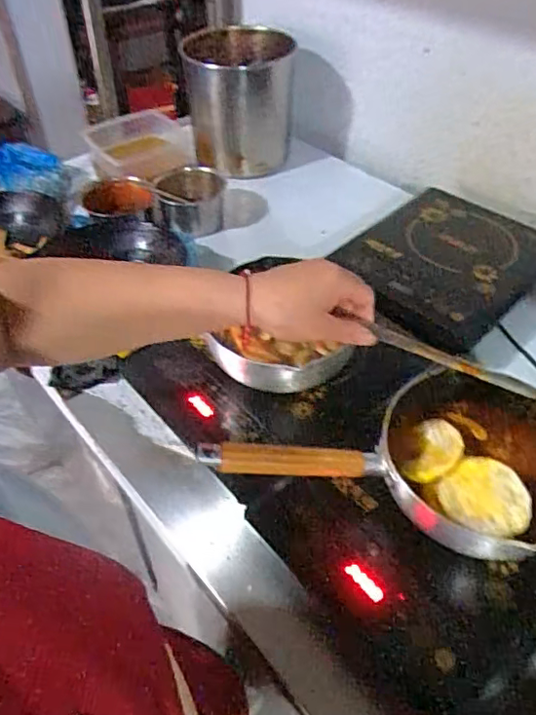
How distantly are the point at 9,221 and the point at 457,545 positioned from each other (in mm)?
919

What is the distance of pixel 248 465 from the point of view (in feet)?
1.653

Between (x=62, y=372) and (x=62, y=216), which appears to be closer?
(x=62, y=372)

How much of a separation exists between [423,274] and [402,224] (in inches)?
5.90

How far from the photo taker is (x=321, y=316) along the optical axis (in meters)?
0.452

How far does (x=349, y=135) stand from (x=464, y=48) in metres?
0.449

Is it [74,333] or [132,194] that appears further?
[132,194]

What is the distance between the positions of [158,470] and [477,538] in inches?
15.28

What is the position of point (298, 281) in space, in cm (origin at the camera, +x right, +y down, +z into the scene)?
(2.4, -6.0, 43.6)

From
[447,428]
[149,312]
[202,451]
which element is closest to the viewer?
[149,312]

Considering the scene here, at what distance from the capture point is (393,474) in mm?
542

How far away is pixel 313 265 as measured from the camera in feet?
1.457

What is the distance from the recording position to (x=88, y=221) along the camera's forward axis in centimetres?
99.6

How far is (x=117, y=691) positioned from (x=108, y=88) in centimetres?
128.9

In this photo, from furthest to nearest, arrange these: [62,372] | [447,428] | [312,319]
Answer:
[62,372] > [447,428] > [312,319]

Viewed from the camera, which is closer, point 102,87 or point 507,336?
point 507,336

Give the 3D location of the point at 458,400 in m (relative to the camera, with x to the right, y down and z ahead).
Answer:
(0.209, 0.048, 0.611)

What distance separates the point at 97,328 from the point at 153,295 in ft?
0.170

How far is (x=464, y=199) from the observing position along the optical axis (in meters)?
1.062

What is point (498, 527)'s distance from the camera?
0.509 m

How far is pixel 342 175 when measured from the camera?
1.287 meters

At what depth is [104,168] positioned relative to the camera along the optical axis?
3.627ft

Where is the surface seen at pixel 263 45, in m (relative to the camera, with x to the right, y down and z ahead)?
(-0.012, -0.803, 1.408)
